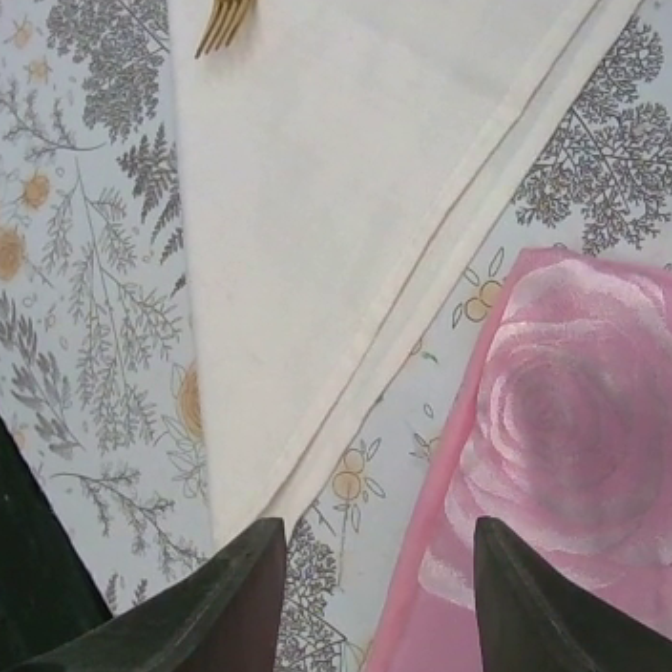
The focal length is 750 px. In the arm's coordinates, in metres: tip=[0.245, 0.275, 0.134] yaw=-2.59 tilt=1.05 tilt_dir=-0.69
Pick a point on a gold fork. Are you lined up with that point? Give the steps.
Gold fork: at (233, 10)
Going straight down, the gripper lands at: (547, 525)
Offset right in the image ≈ -0.139 m
Offset up in the image ≈ 0.228 m
Image right, in the arm's axes = (cos(yaw), sin(yaw)) = (cos(-2.59), sin(-2.59)) = (-0.852, -0.524)
Image up, in the arm's axes = (-sin(yaw), cos(yaw)) = (0.524, -0.852)
Move = offset right · image right + offset up · image up = -0.139 · (-0.852, -0.524) + 0.228 · (0.524, -0.852) = (0.238, -0.121) m
New position = tip + move = (0.245, 0.275) + (0.238, -0.121) = (0.483, 0.154) m
Length of the move = √(0.238² + (-0.121)²) = 0.267 m
Lined up (within 0.02 m)? 0.267 ≥ 0.02, so no
